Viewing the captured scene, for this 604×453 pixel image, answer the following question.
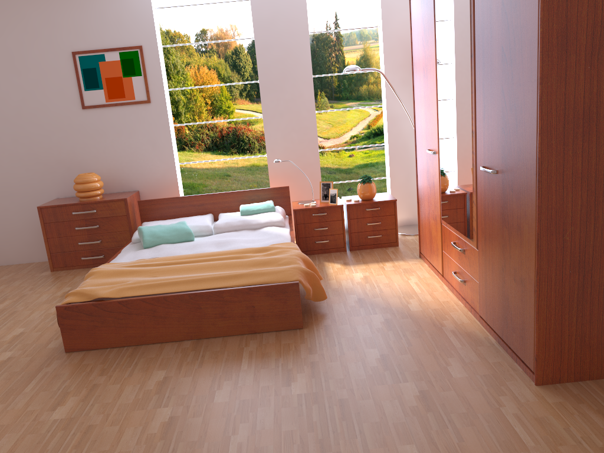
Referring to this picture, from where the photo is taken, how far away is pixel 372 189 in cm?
456

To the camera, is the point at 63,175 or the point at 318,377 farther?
the point at 63,175

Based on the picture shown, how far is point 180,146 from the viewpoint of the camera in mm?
7020

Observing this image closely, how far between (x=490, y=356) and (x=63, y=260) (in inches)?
153

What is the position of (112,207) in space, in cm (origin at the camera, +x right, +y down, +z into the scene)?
(-172, -17, 475)

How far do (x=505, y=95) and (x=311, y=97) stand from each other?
283 centimetres

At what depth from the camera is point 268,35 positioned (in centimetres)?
485

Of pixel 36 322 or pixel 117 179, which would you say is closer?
pixel 36 322

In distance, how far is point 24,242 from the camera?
5206 millimetres

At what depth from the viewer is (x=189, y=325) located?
10.2ft

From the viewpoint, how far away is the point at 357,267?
4.17 meters

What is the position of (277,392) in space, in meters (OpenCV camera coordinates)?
(-0.12, 0.79, 2.48)

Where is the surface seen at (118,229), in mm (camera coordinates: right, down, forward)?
(-1681, 30, 4800)

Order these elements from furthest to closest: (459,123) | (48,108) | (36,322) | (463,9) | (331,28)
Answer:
(331,28)
(48,108)
(36,322)
(459,123)
(463,9)

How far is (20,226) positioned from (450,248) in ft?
13.6

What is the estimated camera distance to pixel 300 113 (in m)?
5.03

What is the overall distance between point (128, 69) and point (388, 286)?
3143 millimetres

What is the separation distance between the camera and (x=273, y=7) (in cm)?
480

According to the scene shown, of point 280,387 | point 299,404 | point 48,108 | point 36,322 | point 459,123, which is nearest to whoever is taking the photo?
point 299,404

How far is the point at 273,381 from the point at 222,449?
52 centimetres

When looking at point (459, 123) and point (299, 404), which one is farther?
point (459, 123)

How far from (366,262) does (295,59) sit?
80.8 inches

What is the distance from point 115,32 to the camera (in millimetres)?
4790
